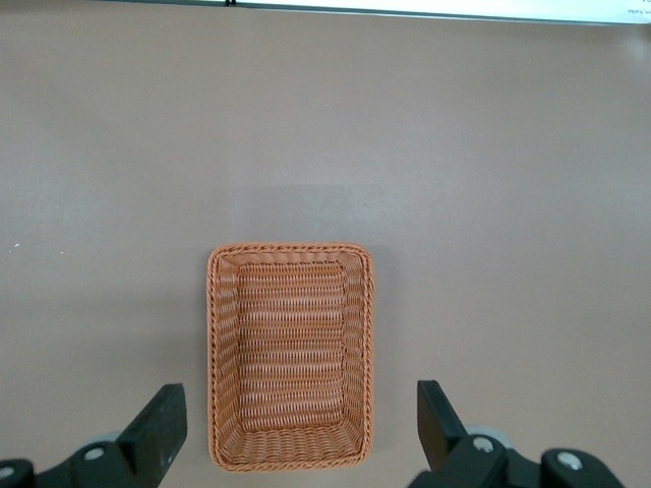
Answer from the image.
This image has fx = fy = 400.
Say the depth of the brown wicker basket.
Around 632 mm.
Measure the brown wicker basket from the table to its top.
Around 66 mm.
